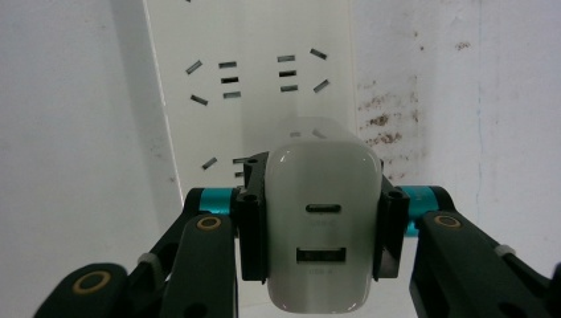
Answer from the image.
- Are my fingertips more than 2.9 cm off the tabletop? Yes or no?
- Yes
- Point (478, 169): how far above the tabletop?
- ~0.0 cm
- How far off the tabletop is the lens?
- ~15.8 cm
